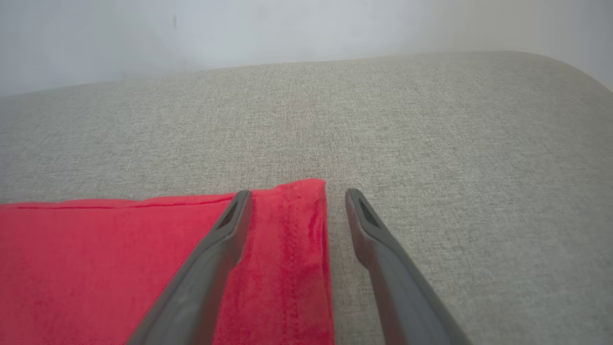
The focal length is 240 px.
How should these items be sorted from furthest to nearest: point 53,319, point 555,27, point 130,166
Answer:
point 555,27
point 130,166
point 53,319

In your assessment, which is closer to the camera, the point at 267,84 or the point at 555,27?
the point at 267,84

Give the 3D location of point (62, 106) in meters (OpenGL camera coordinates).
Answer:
(-0.215, 0.074, -0.194)

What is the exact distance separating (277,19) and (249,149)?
0.263 m

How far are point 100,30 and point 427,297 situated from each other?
18.57 inches

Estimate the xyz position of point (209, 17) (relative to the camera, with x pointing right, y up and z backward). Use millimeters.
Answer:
(-131, 231, -304)

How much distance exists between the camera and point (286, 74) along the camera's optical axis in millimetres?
205

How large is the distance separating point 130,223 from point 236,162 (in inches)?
2.46

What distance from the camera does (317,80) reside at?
0.195 meters

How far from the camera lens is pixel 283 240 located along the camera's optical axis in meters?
0.108

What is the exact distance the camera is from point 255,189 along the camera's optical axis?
12.6cm

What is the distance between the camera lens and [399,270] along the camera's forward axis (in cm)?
6.9

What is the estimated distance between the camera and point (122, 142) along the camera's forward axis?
0.508ft

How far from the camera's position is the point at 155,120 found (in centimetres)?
16.9

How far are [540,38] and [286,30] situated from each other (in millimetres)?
383

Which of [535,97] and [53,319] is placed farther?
[535,97]

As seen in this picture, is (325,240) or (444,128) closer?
(325,240)

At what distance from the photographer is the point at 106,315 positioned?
94mm

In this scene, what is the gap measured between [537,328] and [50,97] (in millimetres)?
388

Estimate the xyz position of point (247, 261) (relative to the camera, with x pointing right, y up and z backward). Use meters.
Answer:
(-0.027, -0.032, -0.104)

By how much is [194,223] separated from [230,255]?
45mm

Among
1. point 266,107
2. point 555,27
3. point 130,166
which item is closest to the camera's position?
point 130,166

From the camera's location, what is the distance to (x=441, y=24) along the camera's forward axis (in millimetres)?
319
